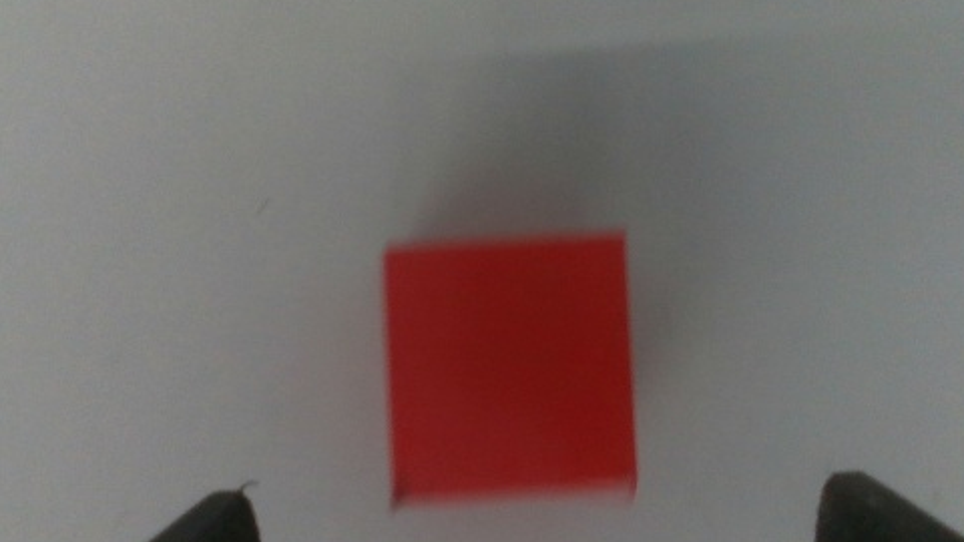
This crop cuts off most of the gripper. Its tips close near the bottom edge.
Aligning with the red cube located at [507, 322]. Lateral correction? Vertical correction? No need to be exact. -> 5mm to the left and 5mm up
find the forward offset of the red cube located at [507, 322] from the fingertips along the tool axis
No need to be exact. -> ~64mm
